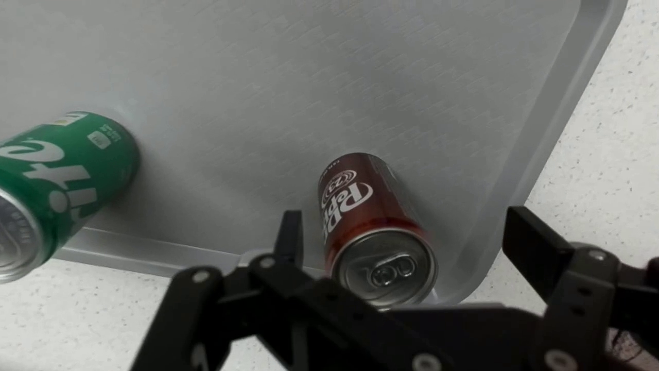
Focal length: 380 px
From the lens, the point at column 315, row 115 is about 0.26 meters away.
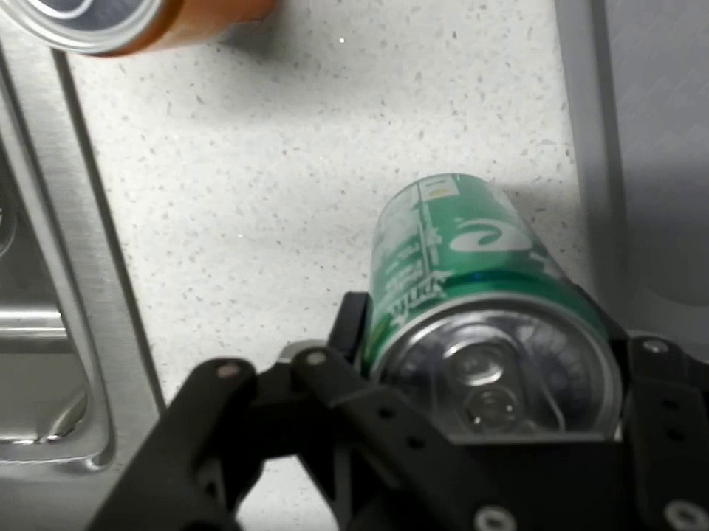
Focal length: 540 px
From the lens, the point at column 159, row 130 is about 0.25 meters away.
